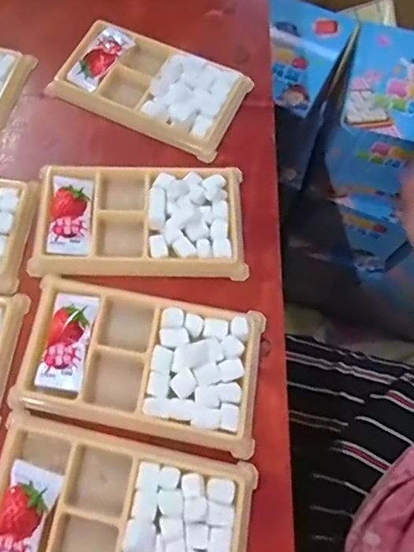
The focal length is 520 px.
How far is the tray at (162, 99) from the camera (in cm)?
39.0
